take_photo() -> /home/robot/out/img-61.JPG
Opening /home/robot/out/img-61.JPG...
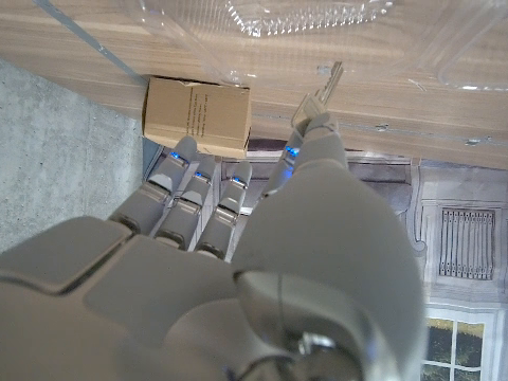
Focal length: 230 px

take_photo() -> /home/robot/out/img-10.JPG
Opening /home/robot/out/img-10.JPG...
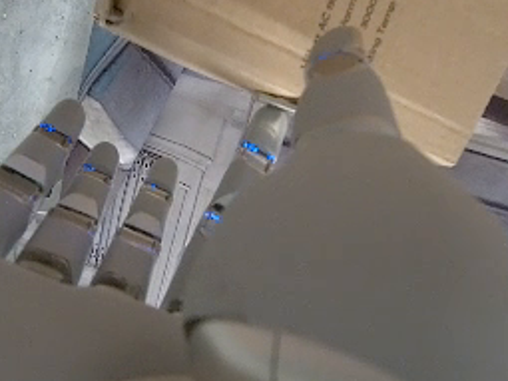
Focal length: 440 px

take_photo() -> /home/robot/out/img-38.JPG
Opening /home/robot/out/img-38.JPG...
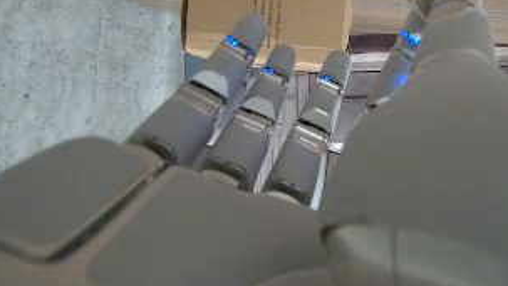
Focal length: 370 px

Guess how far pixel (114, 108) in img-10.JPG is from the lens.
roughly 53.2 cm

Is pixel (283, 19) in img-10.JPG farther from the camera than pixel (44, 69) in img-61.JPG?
no

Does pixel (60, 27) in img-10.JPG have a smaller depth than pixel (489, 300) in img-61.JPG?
yes

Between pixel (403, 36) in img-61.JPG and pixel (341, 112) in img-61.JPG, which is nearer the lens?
pixel (403, 36) in img-61.JPG

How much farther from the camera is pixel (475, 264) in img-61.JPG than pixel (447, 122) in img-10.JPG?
52.7 cm

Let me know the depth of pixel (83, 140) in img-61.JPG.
roughly 54.9 cm

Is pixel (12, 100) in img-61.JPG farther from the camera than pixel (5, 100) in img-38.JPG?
no

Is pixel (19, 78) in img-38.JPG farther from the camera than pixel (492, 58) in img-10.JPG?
yes

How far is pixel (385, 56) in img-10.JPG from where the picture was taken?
roughly 16.4 cm

